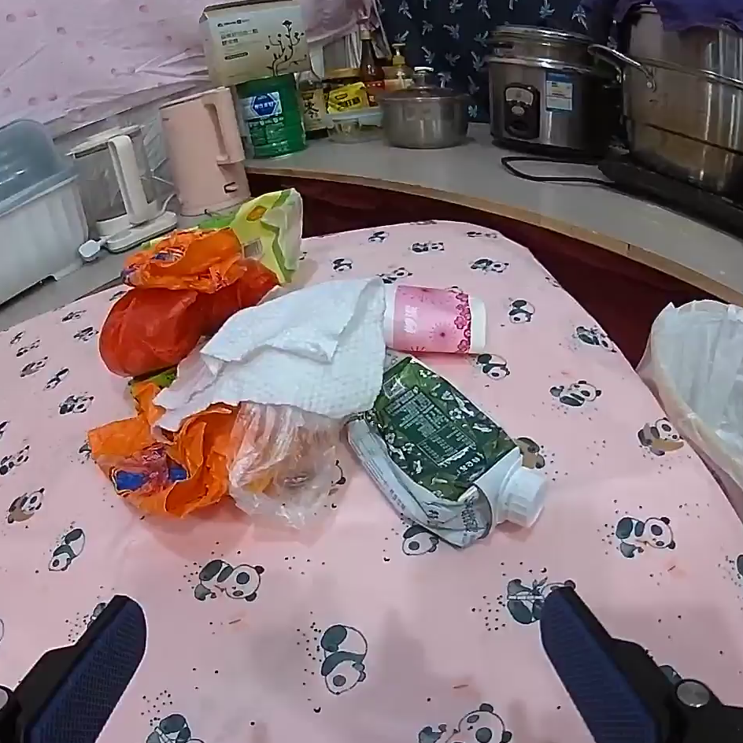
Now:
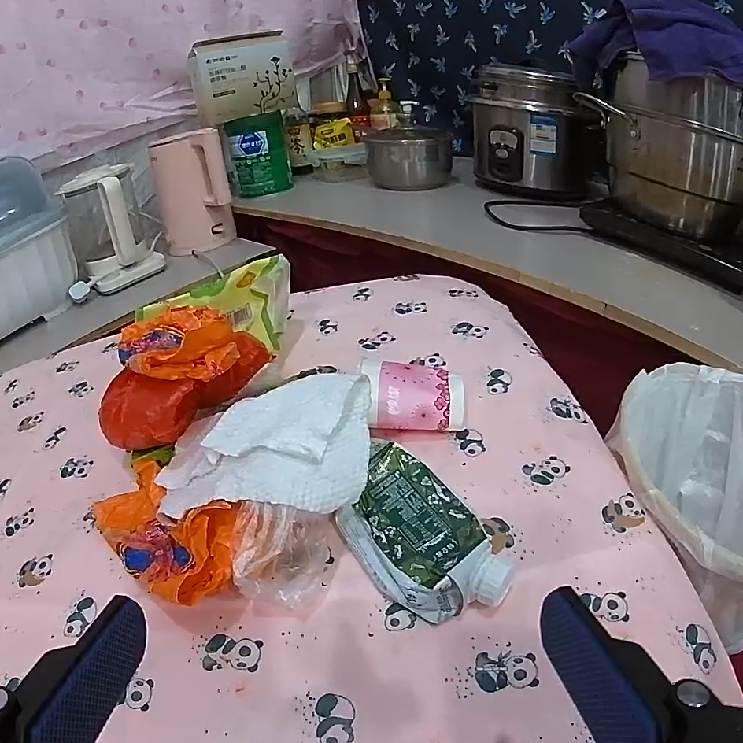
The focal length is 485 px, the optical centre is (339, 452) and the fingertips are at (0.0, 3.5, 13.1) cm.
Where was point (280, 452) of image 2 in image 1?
[287, 351]
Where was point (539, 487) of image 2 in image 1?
[569, 409]
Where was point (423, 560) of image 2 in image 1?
[445, 475]
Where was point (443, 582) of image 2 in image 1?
[469, 494]
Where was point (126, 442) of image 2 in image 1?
[125, 366]
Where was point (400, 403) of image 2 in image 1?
[417, 322]
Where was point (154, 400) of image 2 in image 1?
[154, 314]
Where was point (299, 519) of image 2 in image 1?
[305, 422]
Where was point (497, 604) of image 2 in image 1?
[530, 524]
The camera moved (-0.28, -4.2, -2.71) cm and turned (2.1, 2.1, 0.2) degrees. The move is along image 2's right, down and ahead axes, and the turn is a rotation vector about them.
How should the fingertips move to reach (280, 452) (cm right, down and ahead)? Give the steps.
In image 1: (287, 351)
Lens distortion: small
Without the rotation = (287, 351) rotated by (-2.1, -2.1, -0.2) degrees = (269, 369)
Shift in y = 369 - 452 = -83 px
Pixels from centre = 369 - 452 = -83 px
Depth = (focal length · move down - pixels from centre · move ahead) / shift = (485 · (-4.2) - (-83) · (-2.71)) / (-83) = (-2037 - 224.93) / (-83) = -2261.93 / (-83) = 27.3 cm
Right of the camera = (x - centre x) · depth / focal length = (280 - 339) · 27.3 / 485 = -3.3 cm
Down from the camera = (y - centre y) · depth / focal length = (452 - 452) · 27.3 / 485 = 0.0 cm
From the fingertips = (right, down, depth) - fingertips = (-3.3, 0.0, 27.3) - (0.0, 3.5, 13.1) = (-3.3, -3.5, 14.2) cm
Is that point where the fingertips would close? no
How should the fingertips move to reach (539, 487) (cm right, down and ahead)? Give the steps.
In image 1: (569, 409)
Lens distortion: too large to triangulate
Depth ≈ 31.8 cm
Right of the camera ≈ 14.0 cm
Down from the camera ≈ 2.5 cm
From the fingertips = (right, down, depth) - fingertips = (14.0, 2.5, 31.8) - (0.0, 3.5, 13.1) = (14.0, -1.0, 18.7) cm
Is that point where the fingertips would close? no
